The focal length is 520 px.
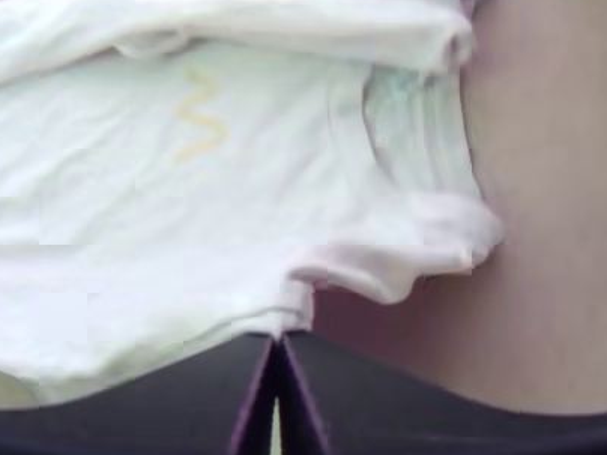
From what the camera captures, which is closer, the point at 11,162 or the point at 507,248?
the point at 507,248

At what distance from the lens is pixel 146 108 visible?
273 mm

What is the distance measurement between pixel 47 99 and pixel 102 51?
0.165 ft

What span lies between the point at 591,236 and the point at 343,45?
14.3 cm

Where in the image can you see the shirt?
[84, 222]

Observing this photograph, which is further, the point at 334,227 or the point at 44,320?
the point at 44,320

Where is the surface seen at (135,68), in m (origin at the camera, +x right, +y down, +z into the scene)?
(-0.098, -0.093, 0.282)

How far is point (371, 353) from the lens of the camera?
0.222 metres

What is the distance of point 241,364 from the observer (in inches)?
3.03

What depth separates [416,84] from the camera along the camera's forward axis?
23.1 cm

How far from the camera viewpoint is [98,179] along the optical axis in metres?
0.271

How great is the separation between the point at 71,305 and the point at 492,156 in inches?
8.78

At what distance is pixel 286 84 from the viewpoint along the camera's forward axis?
0.824 ft

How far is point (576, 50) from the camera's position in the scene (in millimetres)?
223

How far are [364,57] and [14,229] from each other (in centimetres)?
22.5

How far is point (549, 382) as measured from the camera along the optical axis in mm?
197

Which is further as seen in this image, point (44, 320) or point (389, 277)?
point (44, 320)

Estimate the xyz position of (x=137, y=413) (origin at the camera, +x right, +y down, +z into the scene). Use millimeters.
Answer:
(-19, 21, 54)
